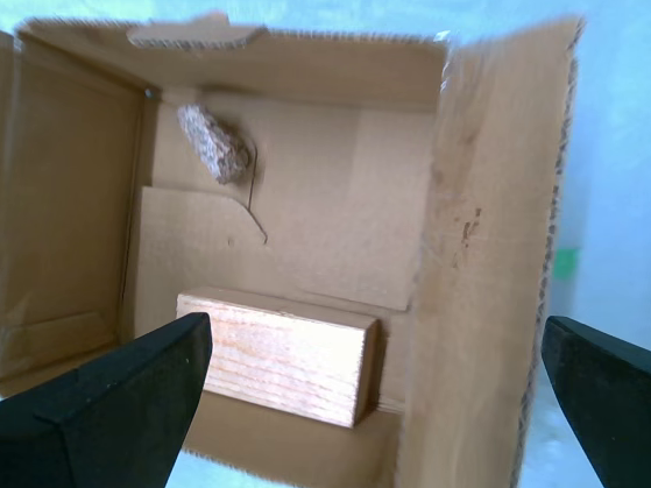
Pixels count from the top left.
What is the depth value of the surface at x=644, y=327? 25 centimetres
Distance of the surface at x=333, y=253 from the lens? 30 centimetres
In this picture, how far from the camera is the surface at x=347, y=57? 21 centimetres
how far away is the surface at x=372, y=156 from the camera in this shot 29 centimetres
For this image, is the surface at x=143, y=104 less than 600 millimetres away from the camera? yes
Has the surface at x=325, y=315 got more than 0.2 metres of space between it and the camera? yes
